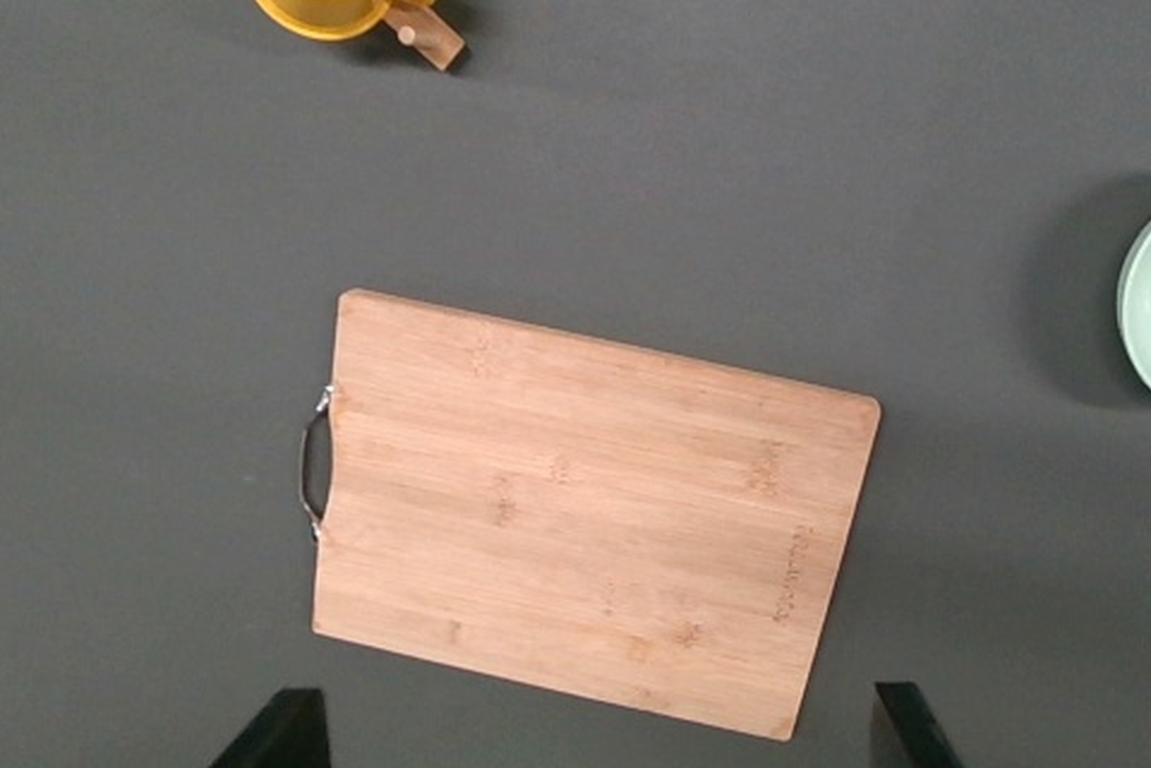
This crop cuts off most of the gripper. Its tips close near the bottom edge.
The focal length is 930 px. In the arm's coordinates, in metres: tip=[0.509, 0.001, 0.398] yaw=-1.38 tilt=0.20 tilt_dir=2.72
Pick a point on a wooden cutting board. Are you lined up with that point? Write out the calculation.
Wooden cutting board: pixel (571, 514)
Where the gripper would land: (721, 329)
Offset right in the picture ≈ -0.094 m
Offset up in the picture ≈ -0.115 m
Picture right, in the arm's axes = (cos(yaw), sin(yaw)) = (cos(-1.38), sin(-1.38)) = (0.190, -0.982)
Picture up, in the arm's axes = (-sin(yaw), cos(yaw)) = (0.982, 0.190)
Move = offset right × picture right + offset up × picture up = -0.094 × (0.190, -0.982) + (-0.115) × (0.982, 0.190) = (-0.131, 0.070) m
Target = tip + move = (0.509, 0.001) + (-0.131, 0.070) = (0.378, 0.071) m
Distance to move = √((-0.131)² + 0.070²) = 0.149 m
Lined up (within 0.02 m)? 0.149 ≥ 0.02, so no
